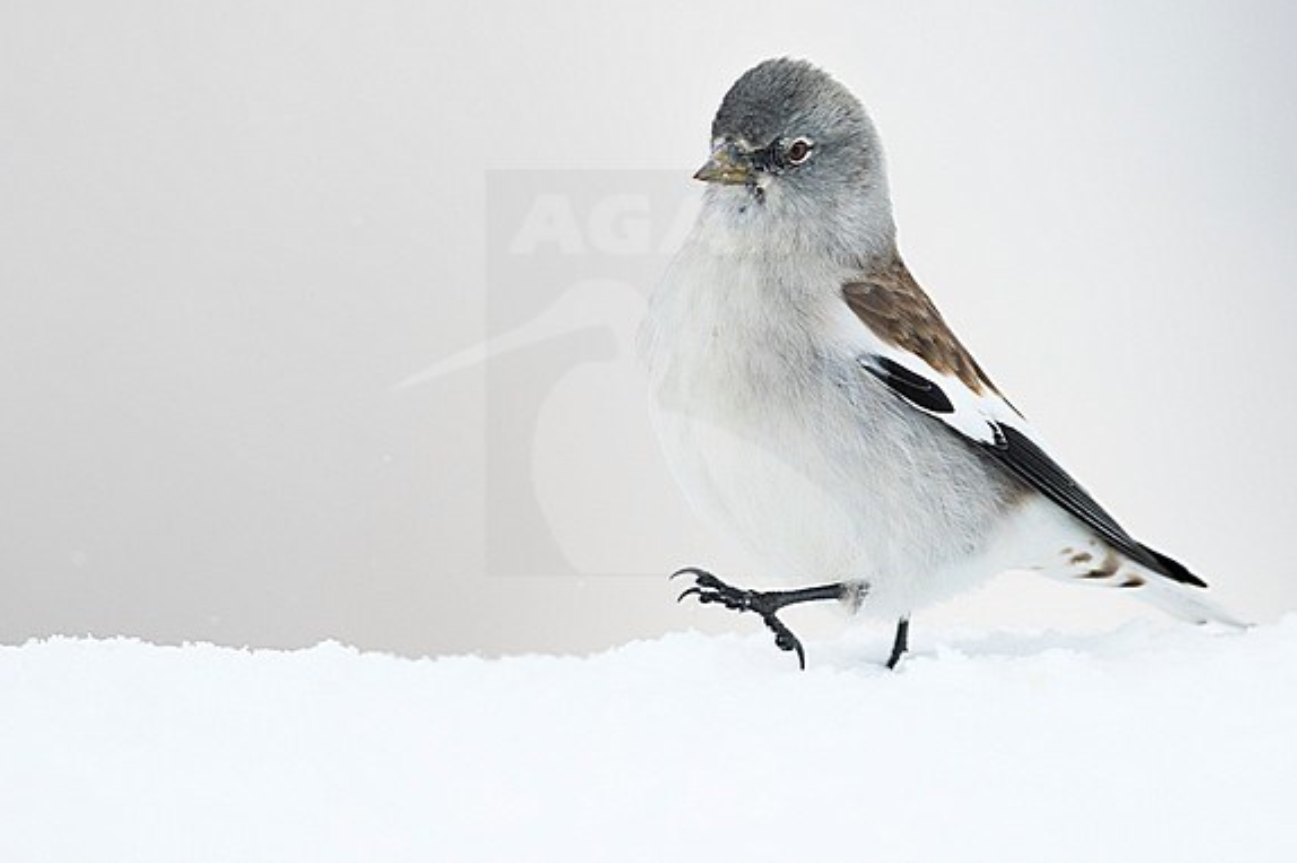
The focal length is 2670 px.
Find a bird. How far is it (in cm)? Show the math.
Location: (848, 389)
Edge pixels: (712, 123), (975, 583)
Apparent size = √((975 − 712)² + (583 − 123)²) = 530 px
Real size ≈ 11.6 cm
Depth = focal length × real size / apparent size = 2670 × 11.6 / 530 = 58.4 cm
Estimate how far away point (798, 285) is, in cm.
58.5
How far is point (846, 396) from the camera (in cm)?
57.4
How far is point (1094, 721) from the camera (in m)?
0.521
